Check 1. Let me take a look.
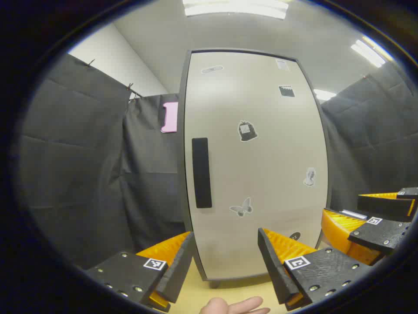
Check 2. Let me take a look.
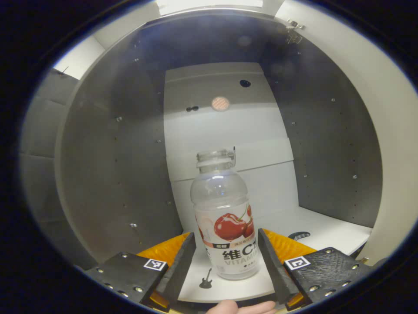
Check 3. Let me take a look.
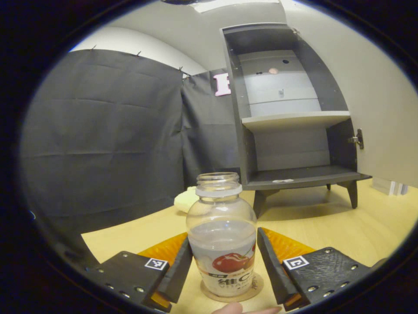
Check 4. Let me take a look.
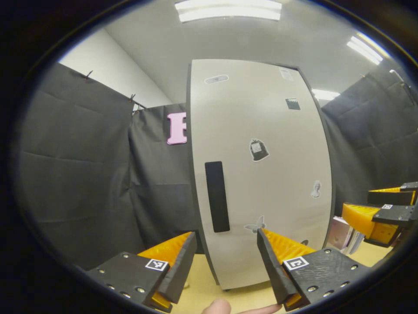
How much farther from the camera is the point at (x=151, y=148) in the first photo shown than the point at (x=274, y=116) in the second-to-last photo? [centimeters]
44.1

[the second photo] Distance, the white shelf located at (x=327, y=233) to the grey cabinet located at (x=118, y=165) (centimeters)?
39.6

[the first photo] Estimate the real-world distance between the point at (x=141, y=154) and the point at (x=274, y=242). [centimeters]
85.6

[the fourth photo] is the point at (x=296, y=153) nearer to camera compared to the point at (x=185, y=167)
yes

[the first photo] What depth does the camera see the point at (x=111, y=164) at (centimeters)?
78.7

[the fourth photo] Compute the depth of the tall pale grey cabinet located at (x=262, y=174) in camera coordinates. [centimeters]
31.3

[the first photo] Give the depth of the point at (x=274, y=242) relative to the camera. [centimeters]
9.2

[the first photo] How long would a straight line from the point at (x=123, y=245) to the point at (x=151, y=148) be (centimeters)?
80.6

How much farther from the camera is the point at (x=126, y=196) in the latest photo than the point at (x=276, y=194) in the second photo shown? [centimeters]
57.6

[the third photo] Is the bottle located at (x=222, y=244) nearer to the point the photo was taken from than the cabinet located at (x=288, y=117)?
yes

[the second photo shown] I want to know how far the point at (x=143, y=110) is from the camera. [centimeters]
27.3

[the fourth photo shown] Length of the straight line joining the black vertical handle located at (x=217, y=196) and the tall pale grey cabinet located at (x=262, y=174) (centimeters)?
12.2

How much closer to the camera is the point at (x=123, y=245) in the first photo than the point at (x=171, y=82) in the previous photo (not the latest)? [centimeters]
69.2

